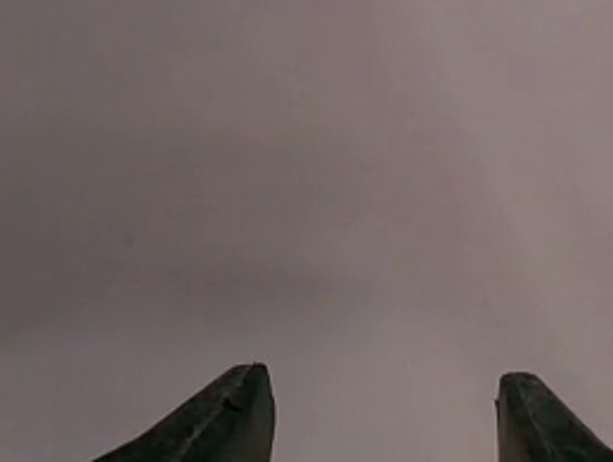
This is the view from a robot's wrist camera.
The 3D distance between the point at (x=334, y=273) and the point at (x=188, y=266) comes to 31 mm.
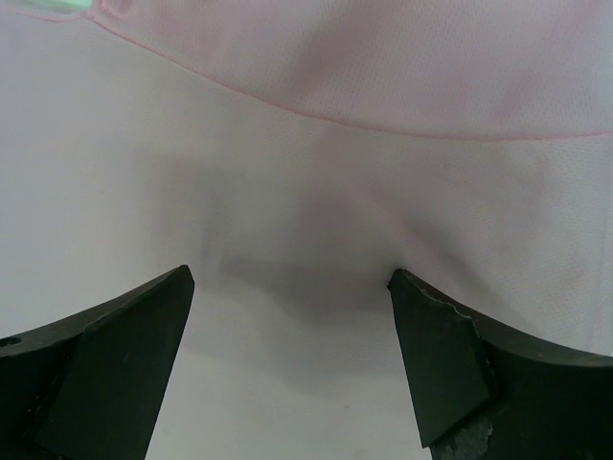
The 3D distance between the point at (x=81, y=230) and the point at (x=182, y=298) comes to 65 mm.
